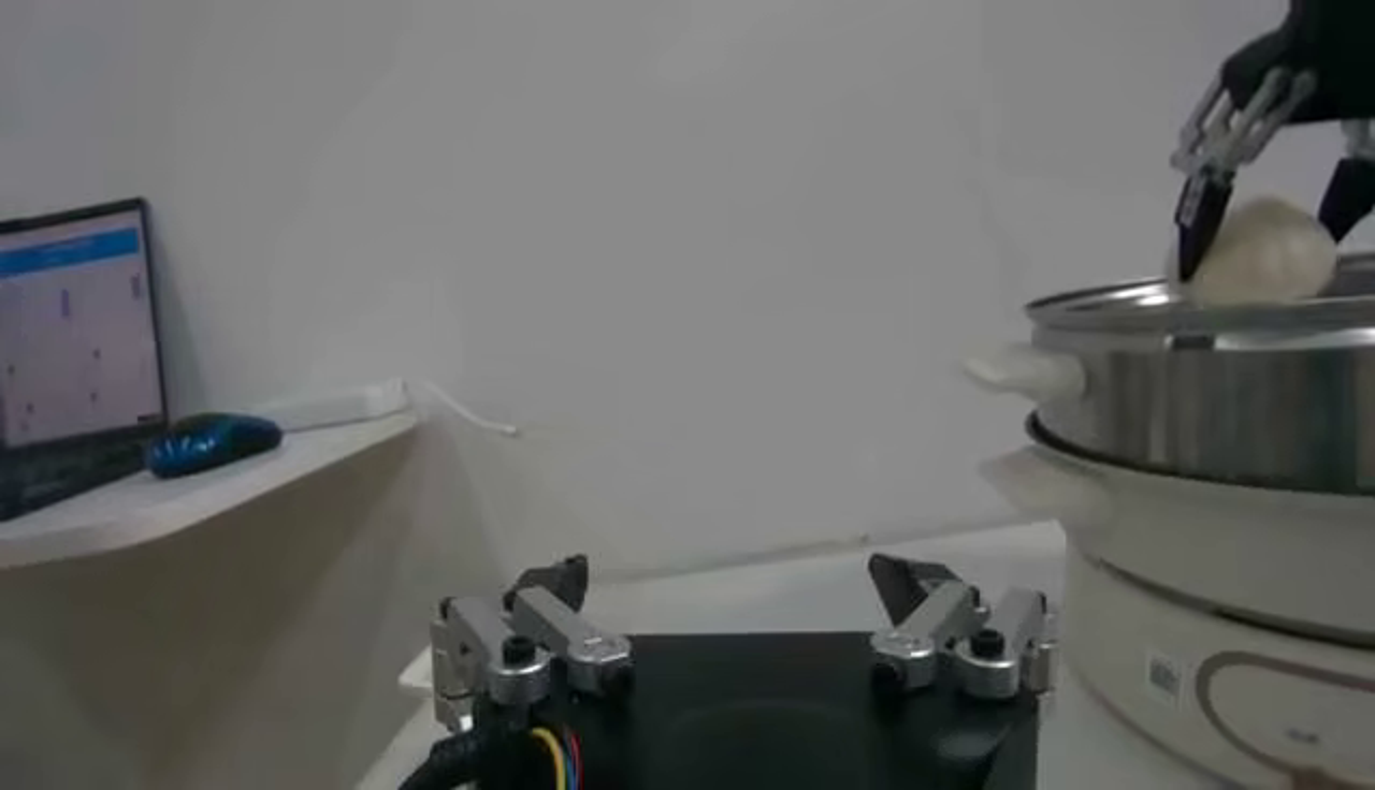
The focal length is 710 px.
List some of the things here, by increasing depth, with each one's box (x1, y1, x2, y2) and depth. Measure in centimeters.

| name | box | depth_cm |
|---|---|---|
| white electric steamer pot | [967, 255, 1375, 788] | 28.8 |
| blue computer mouse | [146, 412, 281, 479] | 48.0 |
| white power strip | [251, 378, 410, 431] | 63.0 |
| laptop | [0, 200, 168, 520] | 68.8 |

